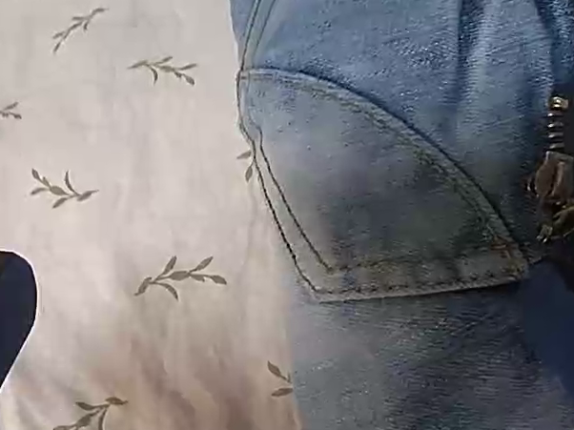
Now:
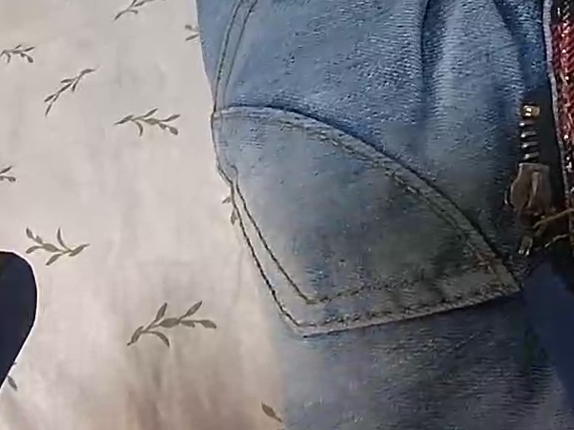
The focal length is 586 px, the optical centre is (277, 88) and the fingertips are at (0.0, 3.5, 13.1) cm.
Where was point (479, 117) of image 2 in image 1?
[509, 105]
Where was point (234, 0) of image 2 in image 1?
out of view
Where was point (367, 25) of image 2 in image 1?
[406, 2]
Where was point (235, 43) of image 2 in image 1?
[268, 3]
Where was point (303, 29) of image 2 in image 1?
out of view
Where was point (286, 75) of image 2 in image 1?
[321, 43]
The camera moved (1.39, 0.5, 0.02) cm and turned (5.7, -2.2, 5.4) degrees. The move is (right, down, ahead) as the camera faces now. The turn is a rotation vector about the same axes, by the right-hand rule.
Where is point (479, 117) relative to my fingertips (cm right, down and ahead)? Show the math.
In image 1: (509, 105)
Lens distortion: too large to triangulate
Depth ≈ 11.8 cm
Right of the camera ≈ 4.3 cm
Down from the camera ≈ 0.6 cm
From the fingertips = (right, down, depth) - fingertips = (4.3, 0.6, 11.8) - (0.0, 3.5, 13.1) = (4.3, -2.9, -1.3) cm
Is that point where the fingertips would close? no
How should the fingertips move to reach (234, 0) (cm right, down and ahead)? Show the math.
In image 1: out of view, so can't triangulate
Depth ≈ 16.2 cm
Right of the camera = (x - centre x) × depth / focal length = (234 - 277) × 16.2 / 586 = -1.2 cm
Down from the camera = (y - centre y) × depth / focal length = (0 - 88) × 16.2 / 586 = -2.4 cm
From the fingertips = (right, down, depth) - fingertips = (-1.2, -2.4, 16.2) - (0.0, 3.5, 13.1) = (-1.2, -5.9, 3.1) cm
Is that point where the fingertips would close? no
